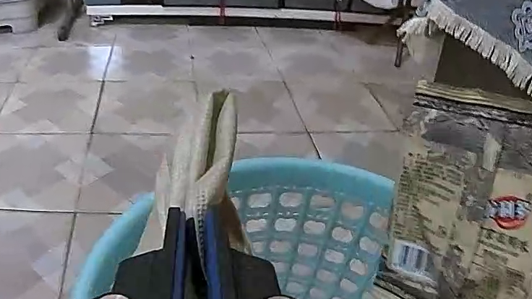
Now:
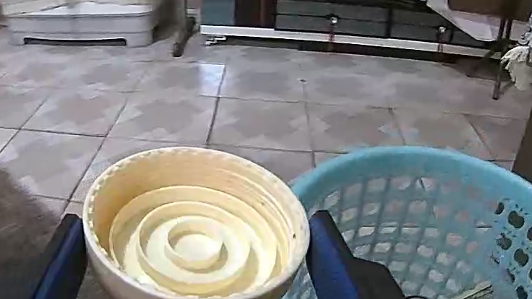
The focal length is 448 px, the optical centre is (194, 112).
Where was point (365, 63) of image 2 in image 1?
[258, 36]
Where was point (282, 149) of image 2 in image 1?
[169, 134]
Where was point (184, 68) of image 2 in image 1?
[70, 53]
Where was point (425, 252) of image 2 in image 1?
[301, 270]
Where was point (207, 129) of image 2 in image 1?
[91, 117]
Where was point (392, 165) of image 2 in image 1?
[245, 182]
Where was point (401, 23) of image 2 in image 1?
out of view
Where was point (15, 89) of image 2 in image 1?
out of view
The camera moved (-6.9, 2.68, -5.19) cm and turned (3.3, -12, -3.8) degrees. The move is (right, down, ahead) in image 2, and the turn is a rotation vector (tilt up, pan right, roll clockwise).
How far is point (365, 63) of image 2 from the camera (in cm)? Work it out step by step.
In image 1: (258, 36)
Lens distortion: too large to triangulate
Estimated depth ≈ 184.4 cm
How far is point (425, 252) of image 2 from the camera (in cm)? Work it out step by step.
In image 1: (301, 270)
Lens distortion: too large to triangulate
Estimated depth ≈ 36.8 cm
